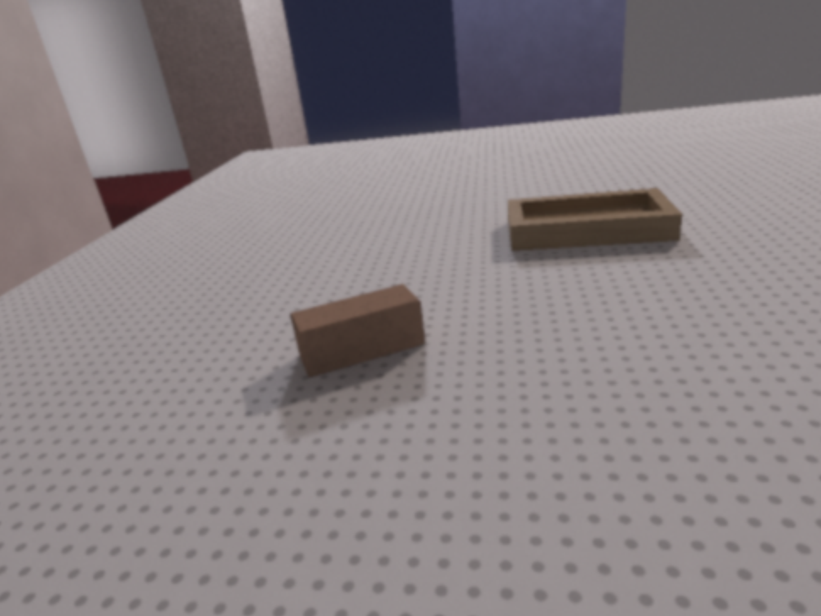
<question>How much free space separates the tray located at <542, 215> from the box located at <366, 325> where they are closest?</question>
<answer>10.1 centimeters.</answer>
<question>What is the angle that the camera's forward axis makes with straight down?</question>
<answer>63 deg.</answer>
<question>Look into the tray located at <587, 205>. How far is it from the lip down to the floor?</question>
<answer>0.8 centimeters.</answer>
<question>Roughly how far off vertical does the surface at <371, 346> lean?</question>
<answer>0 deg.</answer>
